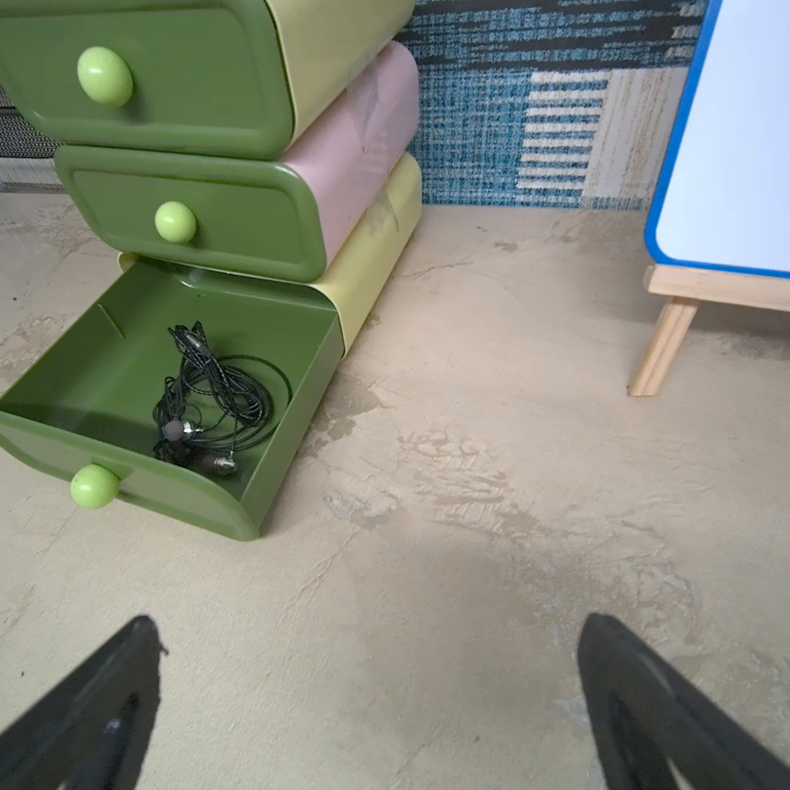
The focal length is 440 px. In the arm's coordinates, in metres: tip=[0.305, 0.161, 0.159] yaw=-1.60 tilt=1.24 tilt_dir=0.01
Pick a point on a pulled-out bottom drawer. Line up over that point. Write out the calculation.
Pulled-out bottom drawer: pixel (77, 383)
Spot straight below the gripper: (405, 758)
Gap right in the picture ≈ -0.244 m
Gap up in the picture ≈ 0.214 m
Picture right, in the arm's axes = (cos(yaw), sin(yaw)) = (cos(-1.60), sin(-1.60)) = (-0.029, -1.000)
Picture up, in the arm's axes = (-sin(yaw), cos(yaw)) = (1.000, -0.029)
Move = gap right × picture right + gap up × picture up = -0.244 × (-0.029, -1.000) + 0.214 × (1.000, -0.029) = (0.221, 0.238) m
Goal = tip + move = (0.305, 0.161) + (0.221, 0.238) = (0.526, 0.399) m
Length of the move = √(0.221² + 0.238²) = 0.325 m
Already lined up (within 0.02 m)? 0.325 ≥ 0.02, so no
